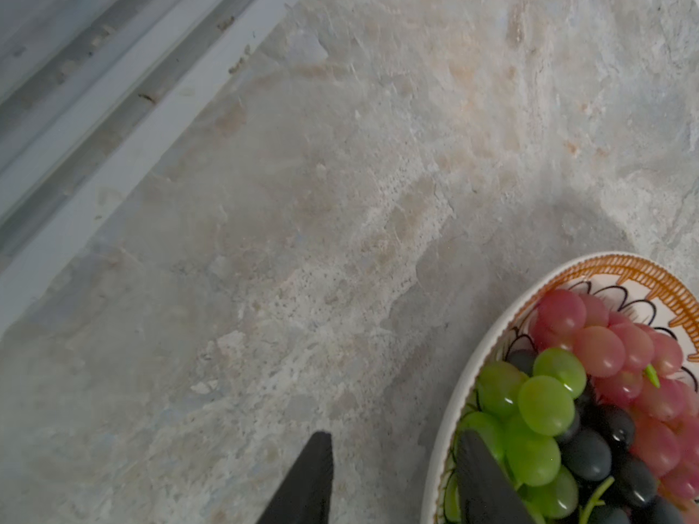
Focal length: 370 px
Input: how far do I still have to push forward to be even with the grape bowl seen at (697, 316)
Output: 88 mm.
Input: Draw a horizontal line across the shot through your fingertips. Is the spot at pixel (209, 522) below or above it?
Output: Below.
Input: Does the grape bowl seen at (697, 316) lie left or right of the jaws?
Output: Right.
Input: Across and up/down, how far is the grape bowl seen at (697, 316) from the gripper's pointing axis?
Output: 155 mm right, 31 mm down.
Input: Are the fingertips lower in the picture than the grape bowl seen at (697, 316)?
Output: Yes.
